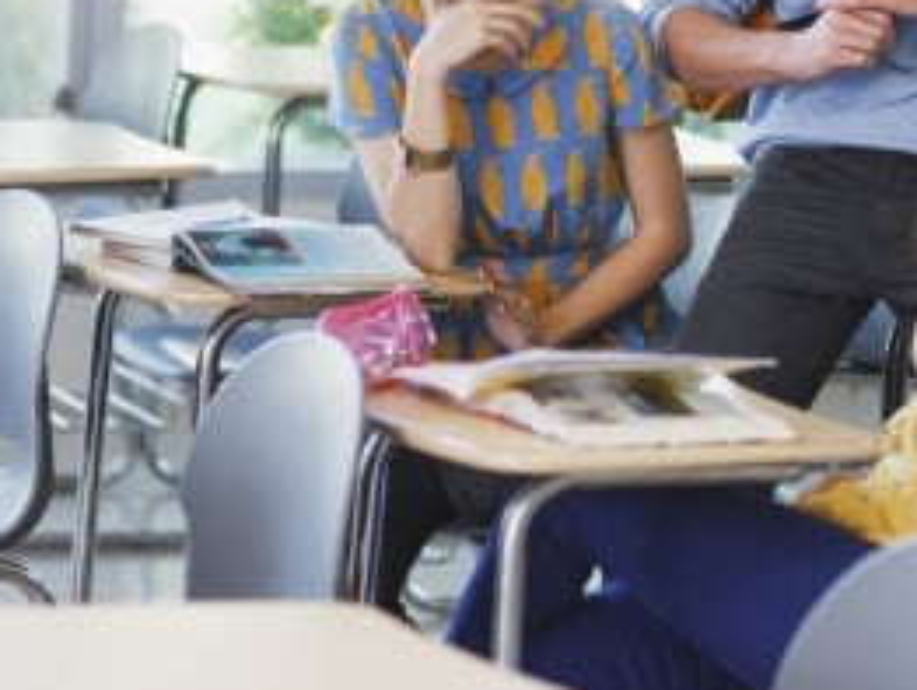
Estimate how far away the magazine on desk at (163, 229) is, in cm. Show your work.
Endpoints: (76, 234), (257, 212)
Real size ≈ 23.4 cm
Size in the image = √((257 − 76)² + (234 − 212)²) = 182 px
Focal length ≈ 3910 px
Distance from the camera = focal length × real size ÷ size in the image = 3910 × 23.4 ÷ 182 = 502.7 cm
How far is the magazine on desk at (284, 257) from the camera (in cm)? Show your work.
Endpoints: (173, 255), (407, 257)
Real size ≈ 29.2 cm
Size in the image = √((407 − 173)² + (257 − 255)²) = 234 px
Distance from the camera = focal length × real size ÷ size in the image = 3910 × 29.2 ÷ 234 = 487.9 cm
